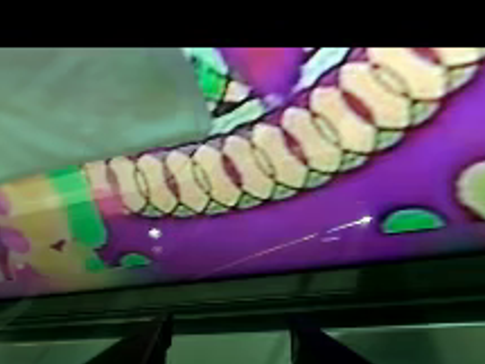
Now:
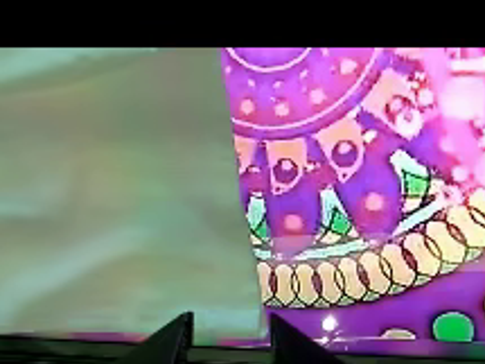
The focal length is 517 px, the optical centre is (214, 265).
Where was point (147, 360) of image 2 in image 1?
on the gripper
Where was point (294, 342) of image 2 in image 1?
on the gripper
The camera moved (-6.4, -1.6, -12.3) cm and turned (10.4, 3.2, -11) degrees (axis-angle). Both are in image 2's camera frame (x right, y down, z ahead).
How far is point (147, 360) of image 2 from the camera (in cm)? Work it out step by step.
Match in image 1: it moves with the camera, so can't triangulate
Depth by eye ≈ 12.8 cm
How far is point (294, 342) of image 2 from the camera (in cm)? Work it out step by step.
Match in image 1: it moves with the camera, so can't triangulate
Depth by eye ≈ 14.1 cm
